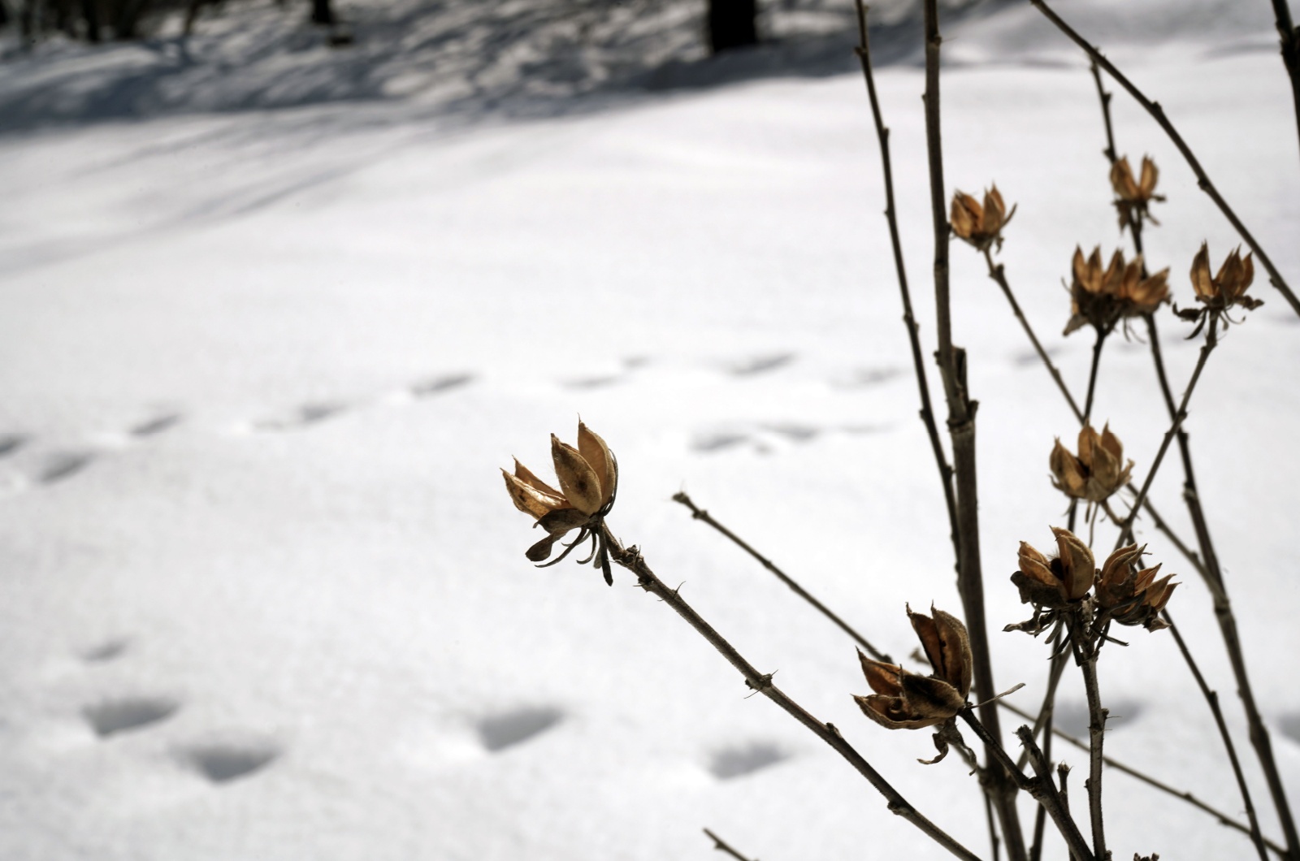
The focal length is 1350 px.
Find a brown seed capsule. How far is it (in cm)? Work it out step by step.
Location: (574, 492)
Edges: (526, 554), (606, 447)
Size in pixels = sqrt((606 - 526)**2 + (554 - 447)**2) = 134 px
True size ~ 2.2 cm
Distance = focal length * true size / size in pixels = 1350 * 2.2 / 134 = 22.2 cm
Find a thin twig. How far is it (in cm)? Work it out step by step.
Location: (1170, 434)
Edges: (1118, 547), (1217, 316)
Size in pixels = sqrt((1217 - 1118)**2 + (547 - 316)**2) = 251 px
True size ~ 5.5 cm
Distance = focal length * true size / size in pixels = 1350 * 5.5 / 251 = 29.6 cm
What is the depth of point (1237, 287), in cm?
30.1
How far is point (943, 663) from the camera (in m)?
0.219
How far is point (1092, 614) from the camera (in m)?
0.226
